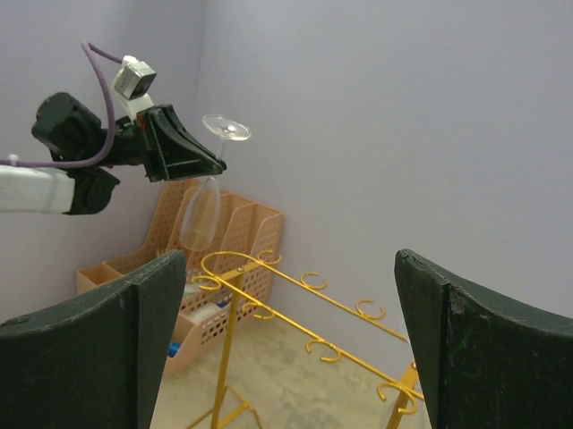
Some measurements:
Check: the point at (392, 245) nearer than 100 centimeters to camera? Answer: yes
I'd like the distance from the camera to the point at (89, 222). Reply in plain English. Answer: The image puts the point at (89, 222) at a depth of 79.4 centimeters.
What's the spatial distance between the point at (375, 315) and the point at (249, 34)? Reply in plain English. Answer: The point at (375, 315) and the point at (249, 34) sit about 70.3 centimeters from each other.
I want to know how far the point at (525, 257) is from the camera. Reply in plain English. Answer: The distance between the lens and the point at (525, 257) is 59.8 centimeters.
